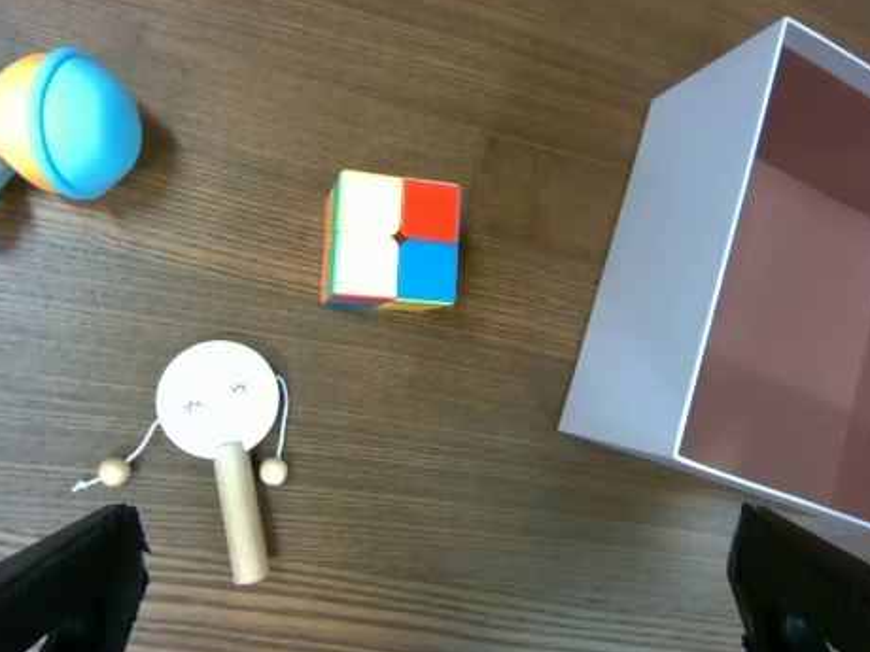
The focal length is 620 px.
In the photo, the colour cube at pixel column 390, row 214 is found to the left of the gripper.
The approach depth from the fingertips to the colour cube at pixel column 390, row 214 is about 17 cm.
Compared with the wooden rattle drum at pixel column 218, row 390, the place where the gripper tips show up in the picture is lower.
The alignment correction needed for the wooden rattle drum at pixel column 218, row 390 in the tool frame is 9 cm to the left and 7 cm down.
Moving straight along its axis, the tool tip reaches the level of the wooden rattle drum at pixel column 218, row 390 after 15 cm.
